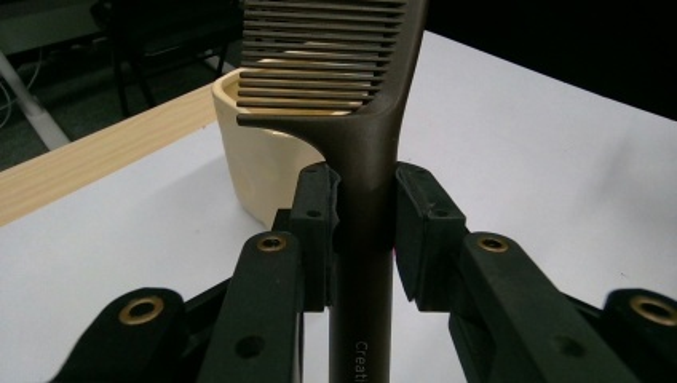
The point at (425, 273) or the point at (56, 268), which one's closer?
The point at (425, 273)
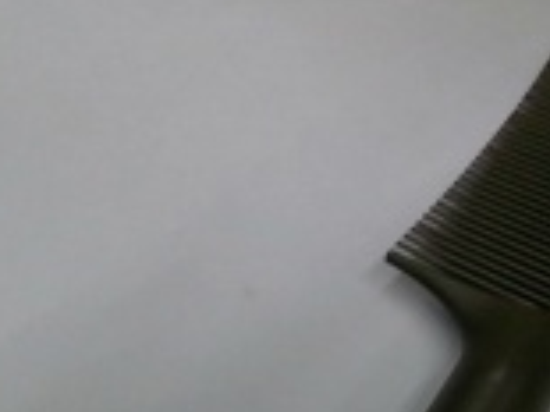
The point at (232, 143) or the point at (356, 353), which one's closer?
The point at (356, 353)
